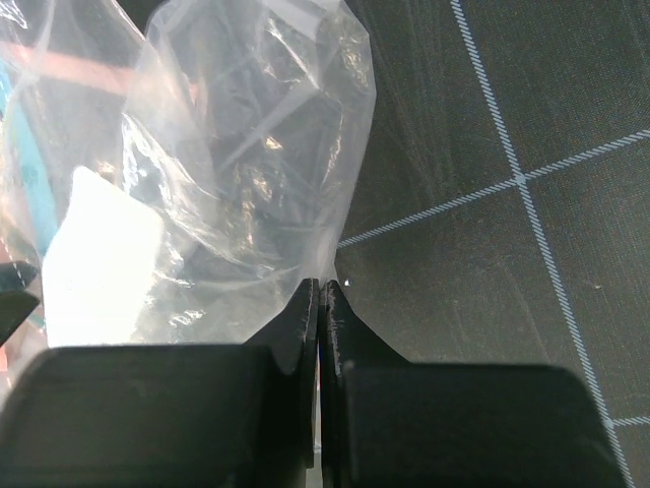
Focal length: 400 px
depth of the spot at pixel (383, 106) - 18.1 centimeters
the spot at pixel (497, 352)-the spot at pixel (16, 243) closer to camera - The spot at pixel (497, 352)
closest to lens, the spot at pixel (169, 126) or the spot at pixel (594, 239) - The spot at pixel (594, 239)
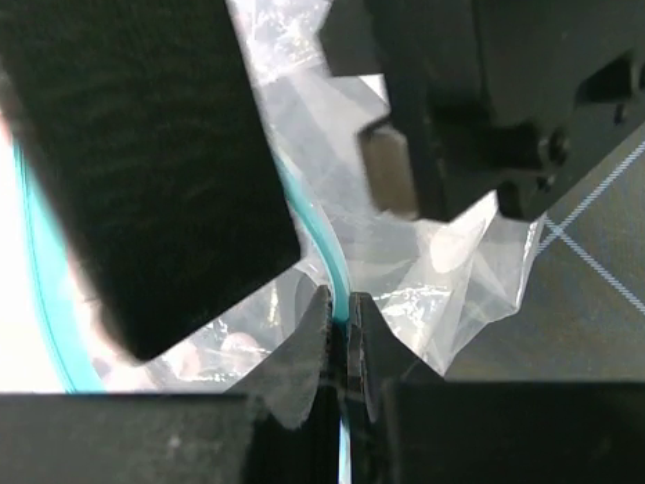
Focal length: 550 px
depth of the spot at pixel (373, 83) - 29.5 centimeters
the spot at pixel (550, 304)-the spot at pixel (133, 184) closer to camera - The spot at pixel (133, 184)
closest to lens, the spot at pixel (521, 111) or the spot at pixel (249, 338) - The spot at pixel (521, 111)
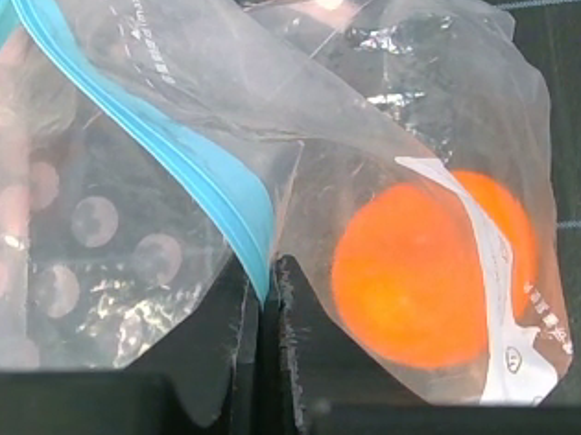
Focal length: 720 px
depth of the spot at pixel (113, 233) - 36.4 centimeters
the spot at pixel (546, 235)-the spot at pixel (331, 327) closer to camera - The spot at pixel (331, 327)
